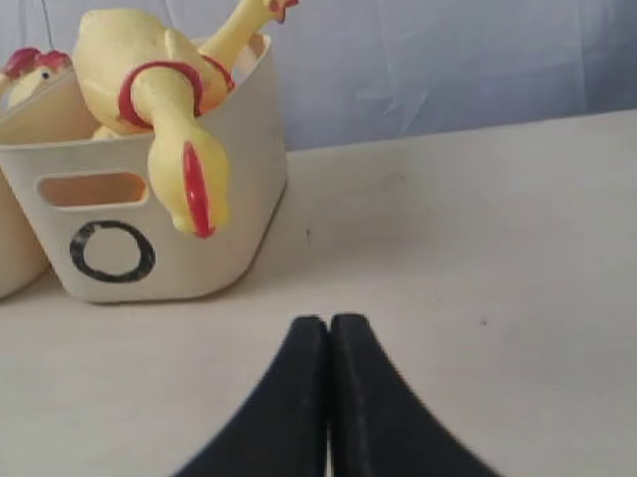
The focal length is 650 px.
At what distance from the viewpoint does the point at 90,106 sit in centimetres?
44.7

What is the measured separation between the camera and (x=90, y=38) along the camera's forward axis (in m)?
0.451

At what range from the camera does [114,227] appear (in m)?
0.456

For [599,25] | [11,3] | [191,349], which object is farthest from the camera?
[11,3]

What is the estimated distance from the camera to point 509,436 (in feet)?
1.150

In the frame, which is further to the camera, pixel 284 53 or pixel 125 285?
pixel 284 53

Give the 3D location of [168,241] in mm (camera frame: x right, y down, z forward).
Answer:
(-105, 2, 460)

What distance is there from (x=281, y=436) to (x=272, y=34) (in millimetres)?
741

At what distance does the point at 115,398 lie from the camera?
42.5 cm

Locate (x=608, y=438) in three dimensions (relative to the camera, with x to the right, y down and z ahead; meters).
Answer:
(0.147, 0.101, 0.339)

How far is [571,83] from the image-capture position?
29.63 inches

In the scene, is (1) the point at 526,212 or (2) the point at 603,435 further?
(1) the point at 526,212

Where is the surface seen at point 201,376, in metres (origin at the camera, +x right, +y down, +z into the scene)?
(-0.075, 0.088, 0.429)

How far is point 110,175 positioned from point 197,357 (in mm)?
143

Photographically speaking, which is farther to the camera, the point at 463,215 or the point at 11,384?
the point at 463,215

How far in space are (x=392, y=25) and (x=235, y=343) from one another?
0.454 meters

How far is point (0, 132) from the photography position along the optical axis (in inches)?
18.87

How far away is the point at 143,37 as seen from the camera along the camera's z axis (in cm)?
43.4

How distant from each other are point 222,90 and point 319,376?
1.414ft

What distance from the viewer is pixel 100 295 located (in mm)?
505

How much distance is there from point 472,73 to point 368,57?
125 mm

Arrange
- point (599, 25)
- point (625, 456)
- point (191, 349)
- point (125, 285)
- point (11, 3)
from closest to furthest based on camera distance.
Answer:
point (625, 456) → point (191, 349) → point (125, 285) → point (599, 25) → point (11, 3)

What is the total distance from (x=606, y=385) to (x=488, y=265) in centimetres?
13.0
